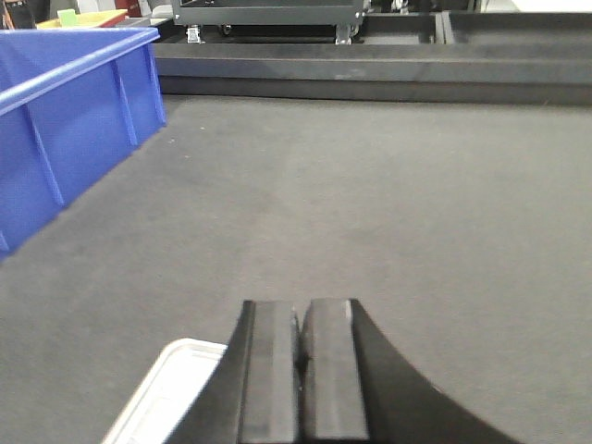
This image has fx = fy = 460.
<question>What depth does the camera see the point at (x=195, y=111) at?
[a] 0.913m
[b] 1.295m</question>
<answer>a</answer>
<question>What's the z-distance of the point at (x=269, y=228) from the camera?
[a] 0.883m
[b] 0.562m</question>
<answer>b</answer>
<question>Depth estimate for the point at (x=500, y=223), please.
[a] 0.257m
[b] 0.542m</question>
<answer>b</answer>
<question>Depth reading at the point at (x=489, y=94)?
[a] 0.842m
[b] 0.562m</question>
<answer>a</answer>
<question>Would the point at (x=147, y=138) be farther from the viewpoint than the point at (x=92, y=115)?
[a] Yes
[b] No</question>
<answer>a</answer>
